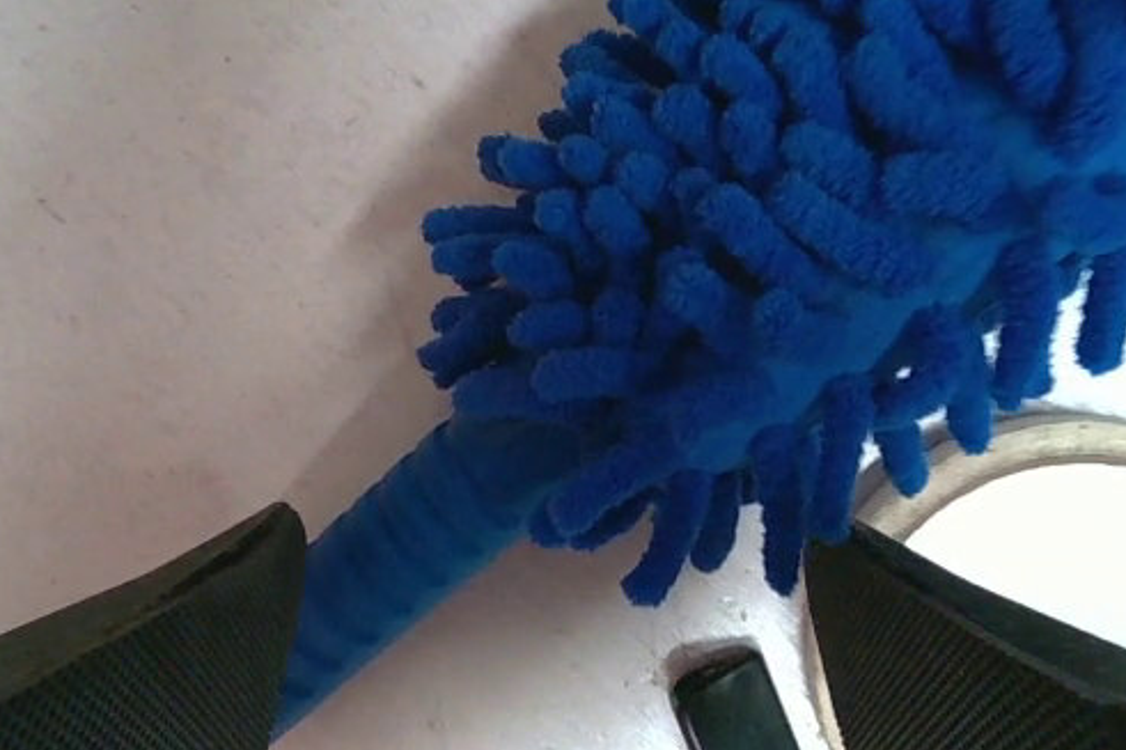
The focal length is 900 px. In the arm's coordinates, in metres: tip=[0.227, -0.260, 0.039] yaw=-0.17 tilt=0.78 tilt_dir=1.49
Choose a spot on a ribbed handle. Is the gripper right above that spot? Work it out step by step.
Ribbed handle: pixel (452, 505)
Going straight down, the gripper lands at: (551, 526)
Offset right in the picture ~ -0.015 m
Offset up in the picture ~ 0.005 m
Picture right, in the arm's axes = (cos(yaw), sin(yaw)) = (cos(-0.17), sin(-0.17)) = (0.986, -0.169)
Picture up, in the arm's axes = (-sin(yaw), cos(yaw)) = (0.169, 0.986)
Move = offset right * picture right + offset up * picture up = -0.015 * (0.986, -0.169) + 0.005 * (0.169, 0.986) = (-0.014, 0.007) m
Target = tip + move = (0.227, -0.260) + (-0.014, 0.007) = (0.213, -0.253) m
Length of the move = sqrt((-0.014)**2 + 0.007**2) = 0.016 m
Lined up (within 0.02 m)? 0.016 < 0.02, so yes
